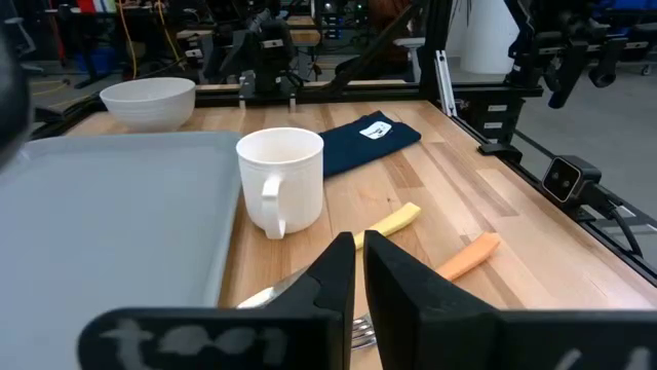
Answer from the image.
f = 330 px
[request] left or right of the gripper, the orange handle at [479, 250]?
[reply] My answer: right.
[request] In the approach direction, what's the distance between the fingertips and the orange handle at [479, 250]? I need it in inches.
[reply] It's 7.1 inches.
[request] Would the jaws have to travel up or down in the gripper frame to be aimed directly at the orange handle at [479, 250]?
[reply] It's down in the gripper's frame.
